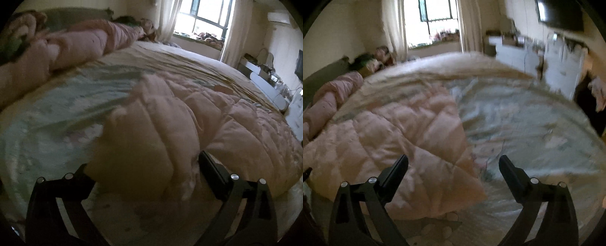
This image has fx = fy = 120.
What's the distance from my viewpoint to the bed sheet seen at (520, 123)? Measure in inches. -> 10.5
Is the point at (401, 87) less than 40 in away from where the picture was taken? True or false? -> true
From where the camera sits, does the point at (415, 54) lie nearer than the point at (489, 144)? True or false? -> false
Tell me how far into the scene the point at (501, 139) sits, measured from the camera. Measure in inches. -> 9.4
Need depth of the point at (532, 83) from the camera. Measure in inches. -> 16.5
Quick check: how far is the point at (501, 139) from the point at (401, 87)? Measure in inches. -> 23.5
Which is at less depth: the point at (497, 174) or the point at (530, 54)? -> point at (497, 174)
